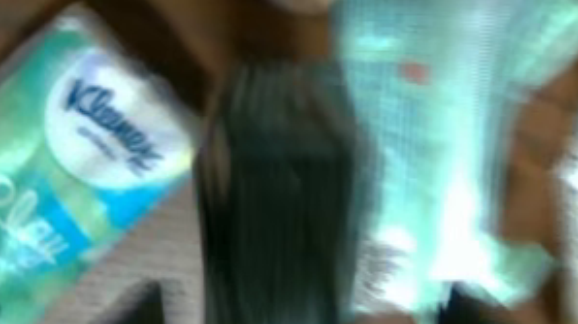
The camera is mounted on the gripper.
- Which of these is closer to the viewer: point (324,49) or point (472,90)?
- Point (472,90)
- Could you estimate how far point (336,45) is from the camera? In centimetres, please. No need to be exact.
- 17 centimeters
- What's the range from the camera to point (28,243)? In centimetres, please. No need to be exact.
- 16 centimeters
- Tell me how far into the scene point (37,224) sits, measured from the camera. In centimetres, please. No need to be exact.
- 15 centimeters
